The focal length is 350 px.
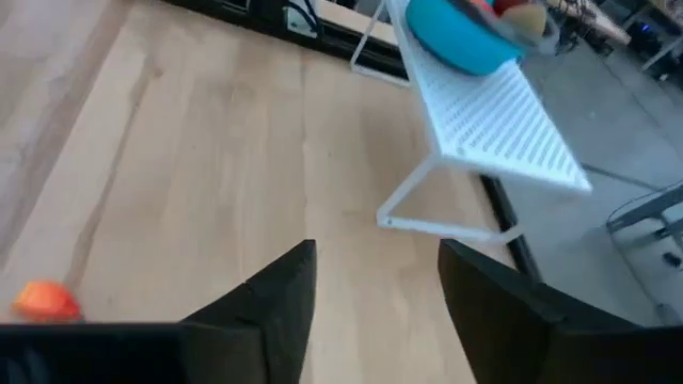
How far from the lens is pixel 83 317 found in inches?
9.91

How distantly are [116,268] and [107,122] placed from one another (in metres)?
0.160

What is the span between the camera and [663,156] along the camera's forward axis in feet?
11.832

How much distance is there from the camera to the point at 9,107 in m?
0.316

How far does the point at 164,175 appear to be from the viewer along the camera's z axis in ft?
1.119

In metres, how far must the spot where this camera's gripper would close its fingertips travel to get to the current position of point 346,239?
0.280

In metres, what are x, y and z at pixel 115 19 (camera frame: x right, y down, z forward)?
(-0.286, -0.219, 0.429)

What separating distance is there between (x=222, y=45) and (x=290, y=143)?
0.613ft

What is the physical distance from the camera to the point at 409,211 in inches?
17.79

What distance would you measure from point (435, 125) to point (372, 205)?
137 millimetres

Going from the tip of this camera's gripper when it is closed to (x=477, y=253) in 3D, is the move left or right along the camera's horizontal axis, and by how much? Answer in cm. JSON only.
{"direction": "right", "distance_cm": 2.6}

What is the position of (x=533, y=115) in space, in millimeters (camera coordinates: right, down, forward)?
(246, -102, 445)

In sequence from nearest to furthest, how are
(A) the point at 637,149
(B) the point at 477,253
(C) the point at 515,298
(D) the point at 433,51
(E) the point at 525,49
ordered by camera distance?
1. (C) the point at 515,298
2. (B) the point at 477,253
3. (E) the point at 525,49
4. (D) the point at 433,51
5. (A) the point at 637,149

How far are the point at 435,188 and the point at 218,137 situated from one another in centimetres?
30.3

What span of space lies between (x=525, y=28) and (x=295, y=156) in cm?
30.4

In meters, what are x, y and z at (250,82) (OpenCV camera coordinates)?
(-0.126, -0.150, 0.465)

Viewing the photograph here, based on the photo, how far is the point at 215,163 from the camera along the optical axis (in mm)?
372

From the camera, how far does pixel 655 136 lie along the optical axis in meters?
3.857

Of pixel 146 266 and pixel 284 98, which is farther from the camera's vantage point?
pixel 284 98

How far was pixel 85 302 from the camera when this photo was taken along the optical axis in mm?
258

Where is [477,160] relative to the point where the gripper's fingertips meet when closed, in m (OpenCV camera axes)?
(0.118, -0.051, 0.222)

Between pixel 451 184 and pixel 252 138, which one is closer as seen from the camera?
pixel 252 138

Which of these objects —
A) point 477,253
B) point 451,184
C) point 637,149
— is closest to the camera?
point 477,253

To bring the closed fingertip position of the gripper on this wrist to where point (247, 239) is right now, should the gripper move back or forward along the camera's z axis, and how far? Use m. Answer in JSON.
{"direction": "forward", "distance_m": 0.229}

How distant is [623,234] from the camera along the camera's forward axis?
2.405 meters

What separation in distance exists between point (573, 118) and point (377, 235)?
356.9cm

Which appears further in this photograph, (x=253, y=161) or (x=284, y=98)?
(x=284, y=98)
